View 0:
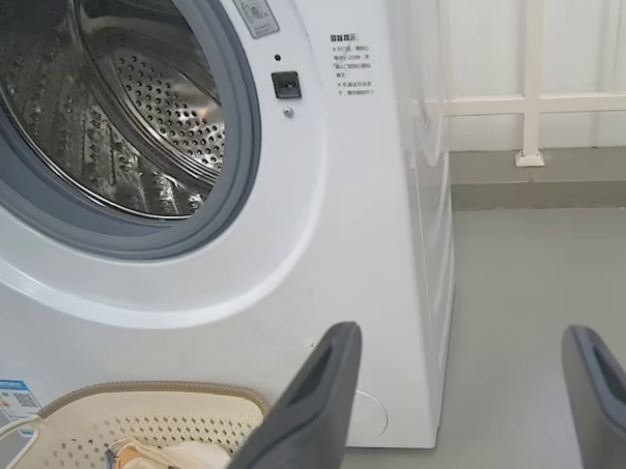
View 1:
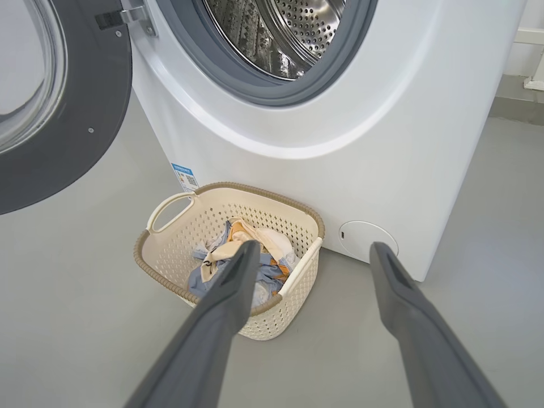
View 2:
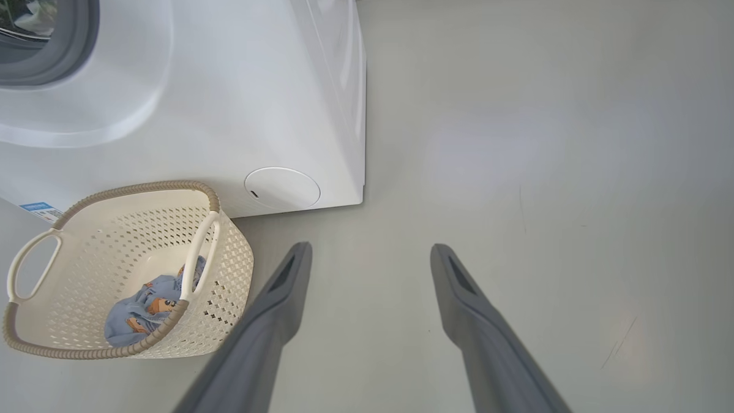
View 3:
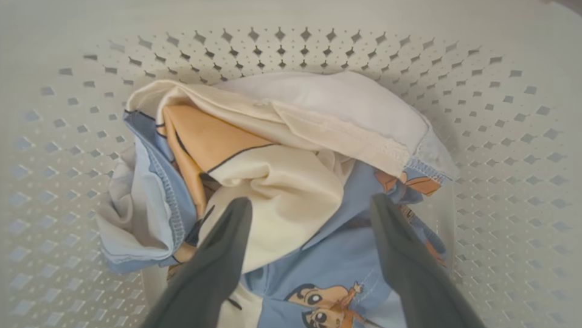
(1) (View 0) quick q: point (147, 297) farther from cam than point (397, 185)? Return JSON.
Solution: {"result": true}
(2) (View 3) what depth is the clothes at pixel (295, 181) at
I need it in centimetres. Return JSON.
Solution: {"result_cm": 14.6}
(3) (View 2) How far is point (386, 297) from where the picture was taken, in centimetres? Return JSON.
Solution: {"result_cm": 38.0}
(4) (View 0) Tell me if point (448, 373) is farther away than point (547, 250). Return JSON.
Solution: {"result": false}
